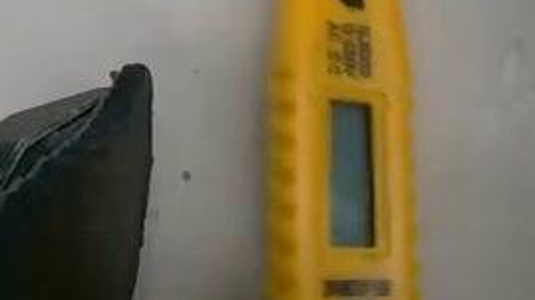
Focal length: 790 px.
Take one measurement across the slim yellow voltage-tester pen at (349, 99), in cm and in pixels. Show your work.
Actual size ≈ 1.8 cm
Endpoints: (270, 101), (411, 98)
Size in the image = √((411 - 270)² + (101 - 98)²) = 141 px
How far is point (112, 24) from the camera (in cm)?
10.7
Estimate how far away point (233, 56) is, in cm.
10.5
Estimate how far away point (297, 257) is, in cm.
8.7
